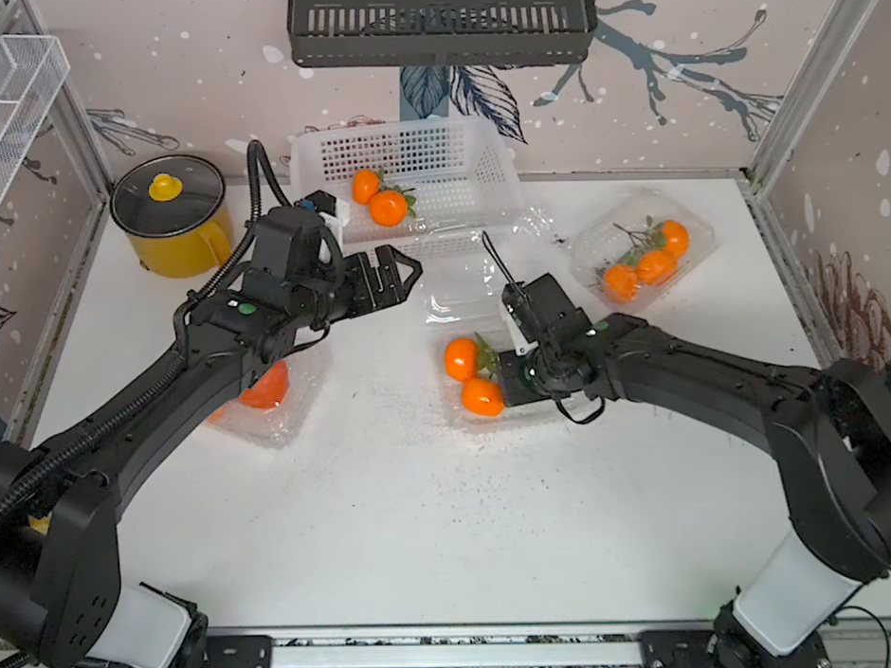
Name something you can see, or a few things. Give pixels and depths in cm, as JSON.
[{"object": "black hanging wire shelf", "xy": [338, 19], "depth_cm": 95.5}]
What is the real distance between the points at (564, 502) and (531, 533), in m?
0.060
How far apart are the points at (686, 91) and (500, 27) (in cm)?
34.0
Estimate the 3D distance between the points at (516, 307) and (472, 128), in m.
0.504
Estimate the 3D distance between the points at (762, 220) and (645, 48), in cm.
38.1
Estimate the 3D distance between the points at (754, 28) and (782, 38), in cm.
5.3
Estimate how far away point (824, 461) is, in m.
0.465
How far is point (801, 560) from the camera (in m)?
0.540
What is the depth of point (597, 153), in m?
1.240
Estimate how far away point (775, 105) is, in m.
1.166
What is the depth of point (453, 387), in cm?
95.4
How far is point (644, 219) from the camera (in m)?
1.126
